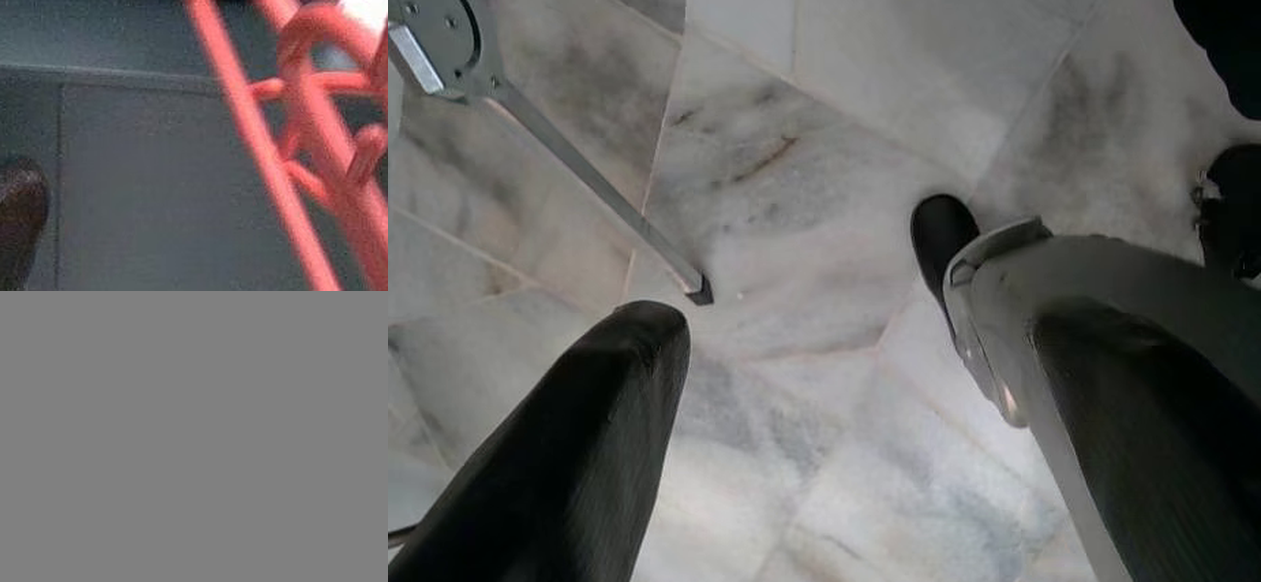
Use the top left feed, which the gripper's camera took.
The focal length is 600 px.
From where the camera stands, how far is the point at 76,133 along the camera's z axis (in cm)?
57.0

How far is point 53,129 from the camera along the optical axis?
0.566 metres

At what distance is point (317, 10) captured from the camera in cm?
14.4

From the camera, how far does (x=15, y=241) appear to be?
8.2 cm
